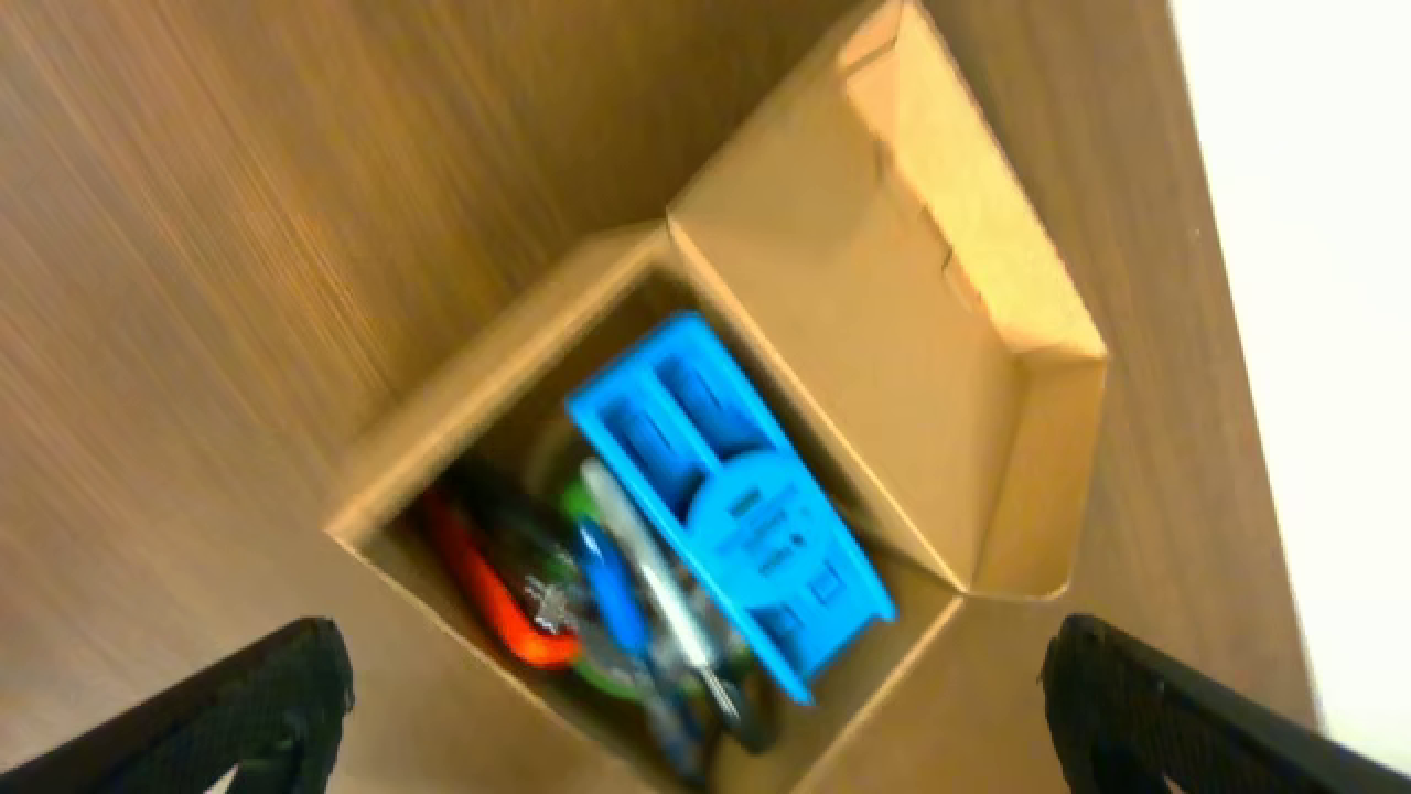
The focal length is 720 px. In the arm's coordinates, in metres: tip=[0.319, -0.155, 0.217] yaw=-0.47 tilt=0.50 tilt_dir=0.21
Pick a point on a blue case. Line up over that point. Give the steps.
Blue case: pixel (673, 417)
Where the gripper would land: (494, 401)
Offset right in the picture ≈ 0.045 m
Offset up in the picture ≈ 0.007 m, after correcting for the viewing angle (in raw pixels, the point is below the landing spot)
Picture right, in the arm's axes = (cos(yaw), sin(yaw)) = (cos(-0.47), sin(-0.47)) = (0.892, -0.453)
Picture up, in the arm's axes = (-sin(yaw), cos(yaw)) = (0.453, 0.892)
Move = offset right · picture right + offset up · picture up = 0.045 · (0.892, -0.453) + 0.007 · (0.453, 0.892) = (0.043, -0.014) m
Target = tip + move = (0.319, -0.155) + (0.043, -0.014) = (0.362, -0.169) m
Length of the move = √(0.043² + (-0.014)²) = 0.045 m
Lined up already (within 0.02 m)? 0.045 ≥ 0.02, so no
